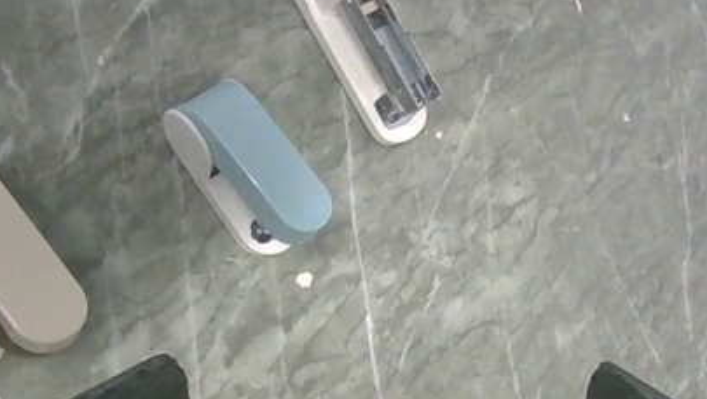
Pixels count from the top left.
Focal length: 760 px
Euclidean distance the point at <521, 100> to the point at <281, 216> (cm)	17
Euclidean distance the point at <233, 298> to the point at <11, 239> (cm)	9
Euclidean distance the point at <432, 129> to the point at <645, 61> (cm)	17
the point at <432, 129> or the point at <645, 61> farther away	point at <645, 61>
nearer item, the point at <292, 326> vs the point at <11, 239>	point at <11, 239>
